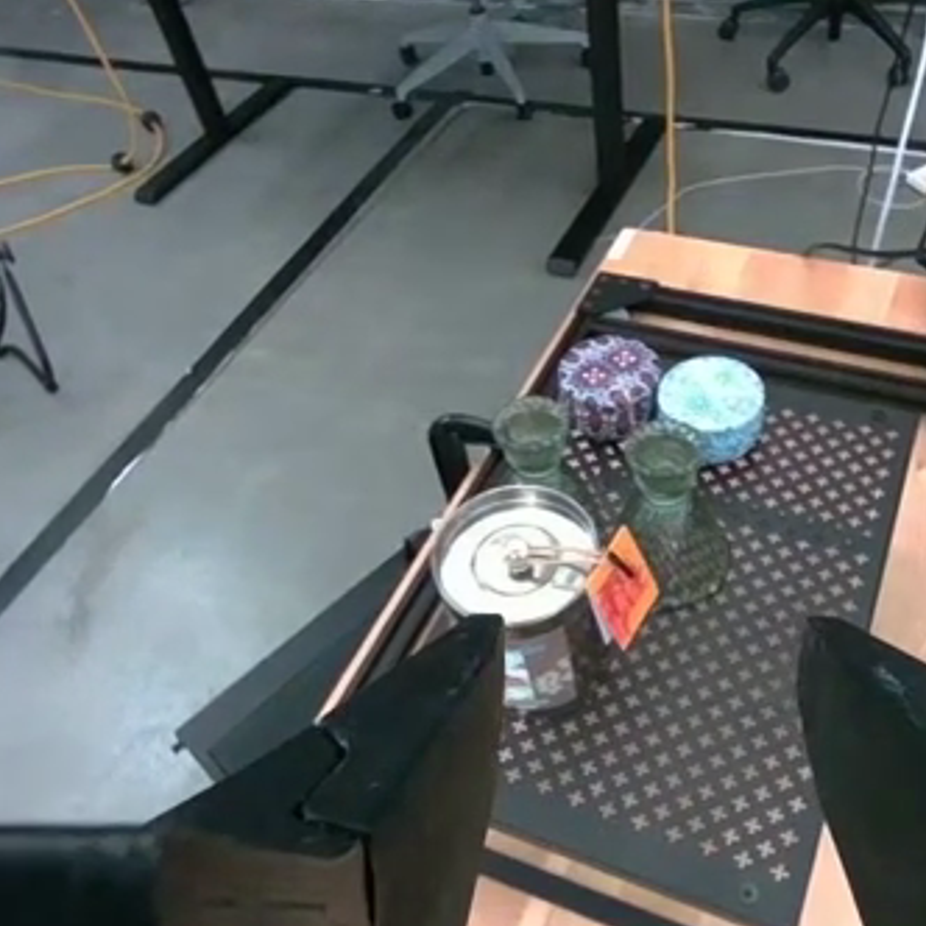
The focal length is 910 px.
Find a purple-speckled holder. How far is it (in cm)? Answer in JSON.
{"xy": [609, 372], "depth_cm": 54.5}
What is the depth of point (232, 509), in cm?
185.3
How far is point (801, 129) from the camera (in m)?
2.659
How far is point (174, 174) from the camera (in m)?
2.736
